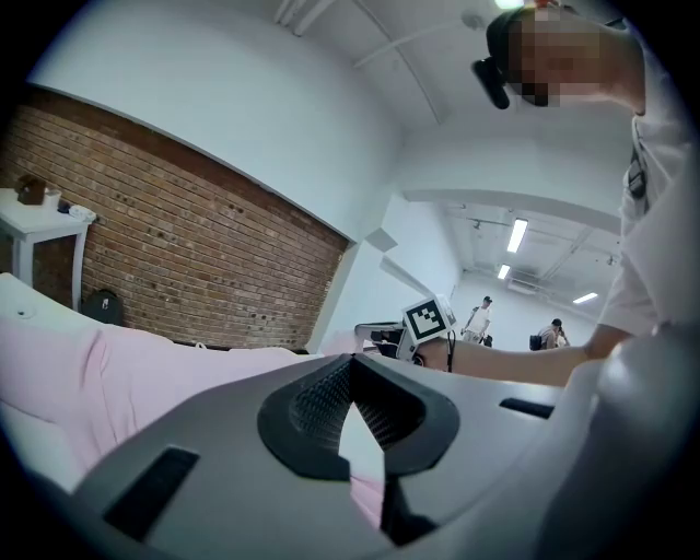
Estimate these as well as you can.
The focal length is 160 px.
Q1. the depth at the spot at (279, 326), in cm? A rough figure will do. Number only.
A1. 148

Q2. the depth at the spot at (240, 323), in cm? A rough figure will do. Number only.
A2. 121

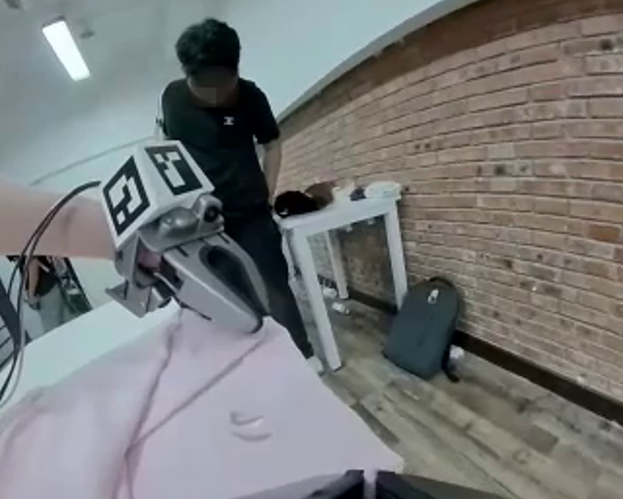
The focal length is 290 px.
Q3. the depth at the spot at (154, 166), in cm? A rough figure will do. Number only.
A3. 26

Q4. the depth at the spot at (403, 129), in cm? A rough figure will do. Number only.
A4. 131

